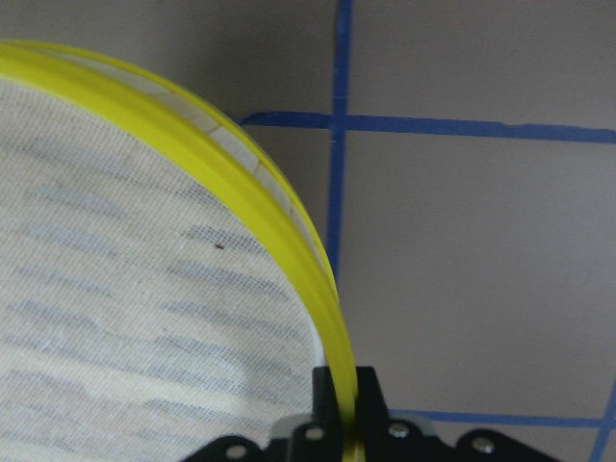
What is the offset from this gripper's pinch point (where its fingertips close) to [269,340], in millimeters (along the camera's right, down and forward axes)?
(-28, -17, 12)

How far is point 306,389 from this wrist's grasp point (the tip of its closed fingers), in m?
0.02

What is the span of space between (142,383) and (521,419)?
320mm

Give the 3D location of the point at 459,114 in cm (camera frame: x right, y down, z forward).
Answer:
(9.4, -7.3, 28.6)

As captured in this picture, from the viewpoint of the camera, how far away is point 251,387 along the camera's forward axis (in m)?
0.18

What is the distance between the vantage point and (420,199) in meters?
0.30

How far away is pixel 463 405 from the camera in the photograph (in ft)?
1.21

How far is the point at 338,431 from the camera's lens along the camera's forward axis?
117mm

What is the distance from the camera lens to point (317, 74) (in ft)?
0.93

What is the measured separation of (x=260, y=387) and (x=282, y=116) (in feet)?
0.58

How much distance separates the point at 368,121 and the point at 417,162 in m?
0.04

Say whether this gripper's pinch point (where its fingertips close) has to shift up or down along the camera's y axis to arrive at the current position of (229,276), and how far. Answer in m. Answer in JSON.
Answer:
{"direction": "up", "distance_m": 0.042}

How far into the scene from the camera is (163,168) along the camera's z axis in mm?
148

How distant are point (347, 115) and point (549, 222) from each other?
0.16 metres

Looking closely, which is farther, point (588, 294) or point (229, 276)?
point (588, 294)

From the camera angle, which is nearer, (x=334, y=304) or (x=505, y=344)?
(x=334, y=304)

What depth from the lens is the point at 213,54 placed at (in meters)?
0.28

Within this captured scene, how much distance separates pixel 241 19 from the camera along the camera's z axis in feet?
0.90

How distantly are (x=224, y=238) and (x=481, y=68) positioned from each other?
0.679 feet

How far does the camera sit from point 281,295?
0.16 metres

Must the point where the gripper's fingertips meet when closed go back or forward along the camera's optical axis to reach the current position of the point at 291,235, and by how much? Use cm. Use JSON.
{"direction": "back", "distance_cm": 3.2}

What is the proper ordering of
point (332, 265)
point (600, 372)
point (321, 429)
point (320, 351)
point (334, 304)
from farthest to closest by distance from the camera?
point (600, 372)
point (332, 265)
point (320, 351)
point (334, 304)
point (321, 429)

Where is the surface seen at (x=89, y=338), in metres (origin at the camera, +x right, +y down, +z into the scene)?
(-0.092, 0.045, 0.183)

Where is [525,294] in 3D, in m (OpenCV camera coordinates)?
(0.156, 0.049, 0.328)

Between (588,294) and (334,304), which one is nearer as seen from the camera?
(334,304)

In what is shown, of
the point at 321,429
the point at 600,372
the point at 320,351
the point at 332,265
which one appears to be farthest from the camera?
the point at 600,372
